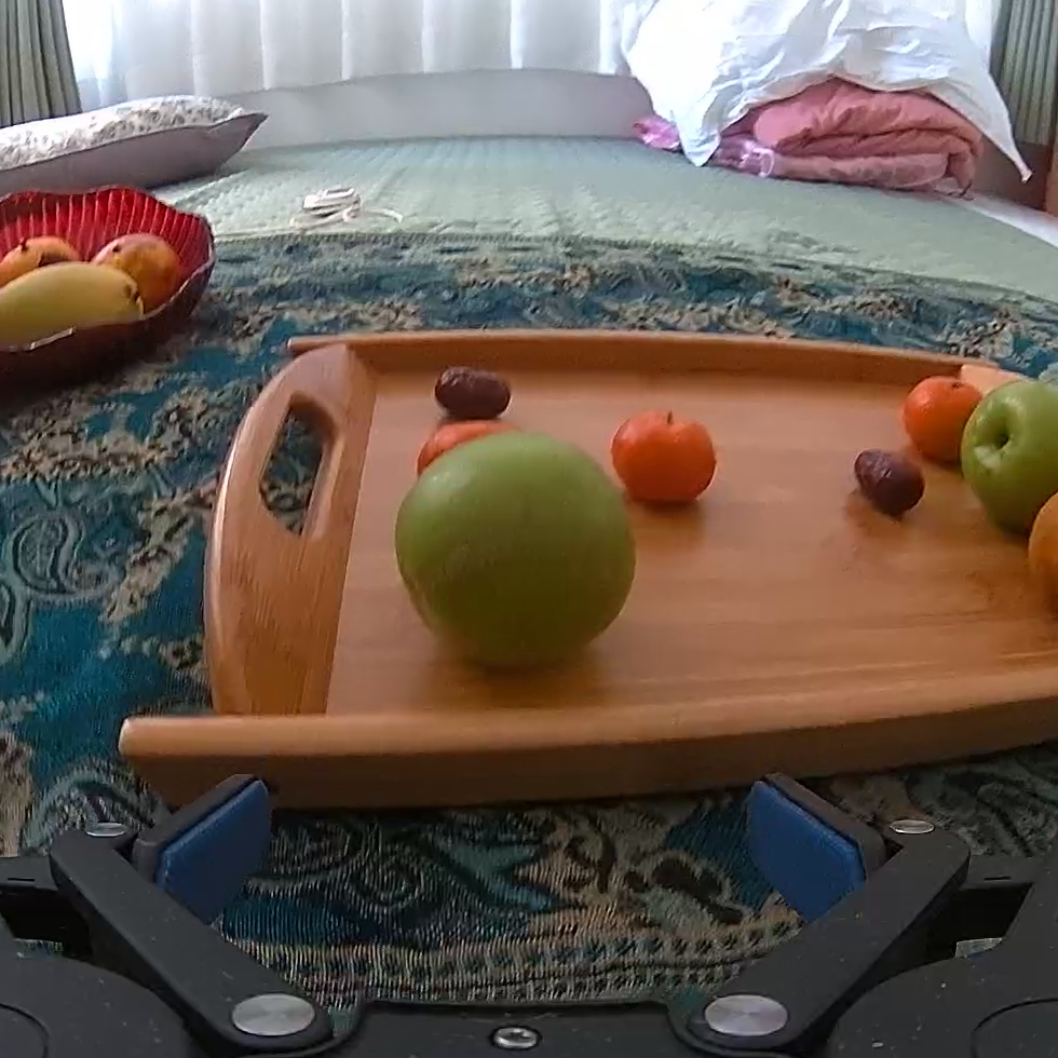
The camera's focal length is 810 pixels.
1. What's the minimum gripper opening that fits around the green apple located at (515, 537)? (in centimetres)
About 5.4 centimetres across.
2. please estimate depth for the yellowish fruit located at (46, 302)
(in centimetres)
37.4 centimetres or so.
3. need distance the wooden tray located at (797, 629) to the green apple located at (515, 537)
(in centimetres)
It's about 9.7 centimetres.
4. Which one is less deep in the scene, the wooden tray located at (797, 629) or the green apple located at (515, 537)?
The green apple, by the look of it.
